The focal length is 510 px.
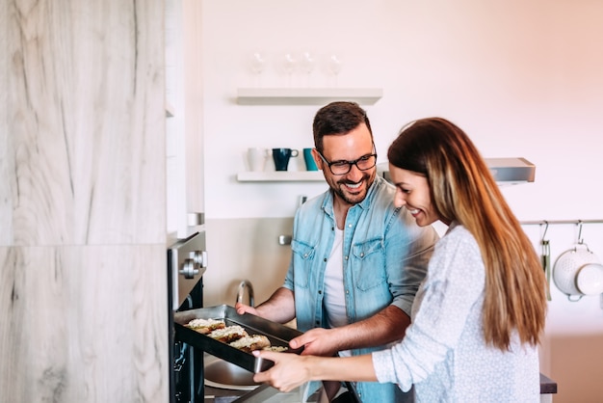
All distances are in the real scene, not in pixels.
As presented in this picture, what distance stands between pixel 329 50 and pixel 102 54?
6.11ft

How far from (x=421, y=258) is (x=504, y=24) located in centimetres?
189

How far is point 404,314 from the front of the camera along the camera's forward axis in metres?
1.37

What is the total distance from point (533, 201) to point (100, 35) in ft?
8.14

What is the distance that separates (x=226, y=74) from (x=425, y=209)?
1.74 m

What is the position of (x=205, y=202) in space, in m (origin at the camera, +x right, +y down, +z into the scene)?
(-0.49, 0.01, 2.61)

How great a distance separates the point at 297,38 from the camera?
2.63 meters

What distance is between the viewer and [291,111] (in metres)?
2.62

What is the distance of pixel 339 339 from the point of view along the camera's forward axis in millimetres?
1308

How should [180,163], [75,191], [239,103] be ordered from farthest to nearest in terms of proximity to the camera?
[239,103]
[180,163]
[75,191]

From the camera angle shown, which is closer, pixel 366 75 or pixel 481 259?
pixel 481 259

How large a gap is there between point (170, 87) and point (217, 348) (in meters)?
0.56

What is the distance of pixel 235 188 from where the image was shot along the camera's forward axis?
263cm

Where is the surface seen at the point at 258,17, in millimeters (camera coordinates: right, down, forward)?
(-218, -935, 2617)

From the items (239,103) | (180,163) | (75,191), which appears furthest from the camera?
(239,103)

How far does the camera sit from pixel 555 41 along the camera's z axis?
110 inches

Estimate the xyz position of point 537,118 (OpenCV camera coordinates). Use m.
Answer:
(1.28, -0.45, 2.79)

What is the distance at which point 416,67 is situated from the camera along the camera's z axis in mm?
2701

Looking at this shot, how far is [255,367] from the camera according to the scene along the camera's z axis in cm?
105

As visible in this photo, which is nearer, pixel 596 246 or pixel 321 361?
pixel 321 361

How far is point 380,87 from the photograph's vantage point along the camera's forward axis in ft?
8.77

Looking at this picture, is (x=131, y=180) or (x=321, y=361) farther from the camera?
(x=321, y=361)

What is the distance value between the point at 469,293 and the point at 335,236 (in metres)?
0.65
